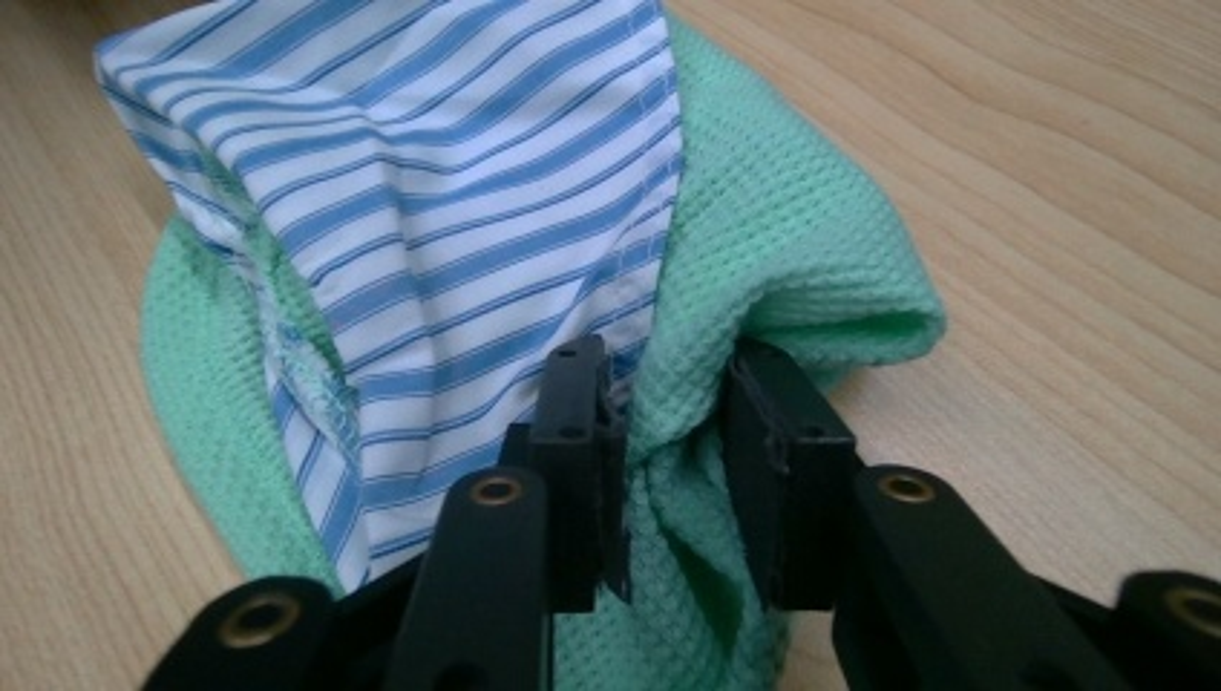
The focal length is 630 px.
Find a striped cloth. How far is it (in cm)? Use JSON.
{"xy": [433, 139], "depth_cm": 11.8}
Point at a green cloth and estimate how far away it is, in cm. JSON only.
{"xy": [790, 269], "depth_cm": 8.7}
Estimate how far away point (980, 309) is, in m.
0.122
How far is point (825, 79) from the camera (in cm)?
14.9
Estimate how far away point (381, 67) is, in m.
0.118
